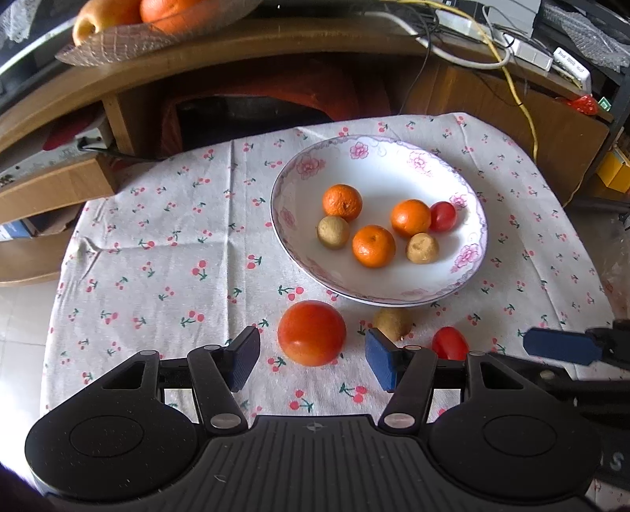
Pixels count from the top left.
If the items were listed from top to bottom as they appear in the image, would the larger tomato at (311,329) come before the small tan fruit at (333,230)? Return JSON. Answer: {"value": "no"}
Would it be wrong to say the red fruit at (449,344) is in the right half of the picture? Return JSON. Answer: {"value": "no"}
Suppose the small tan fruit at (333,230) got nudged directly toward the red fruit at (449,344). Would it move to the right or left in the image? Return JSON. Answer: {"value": "right"}
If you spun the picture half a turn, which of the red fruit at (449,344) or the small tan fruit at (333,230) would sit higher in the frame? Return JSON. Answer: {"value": "the red fruit"}
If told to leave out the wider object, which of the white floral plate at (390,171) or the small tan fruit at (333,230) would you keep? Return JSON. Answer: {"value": "the small tan fruit"}
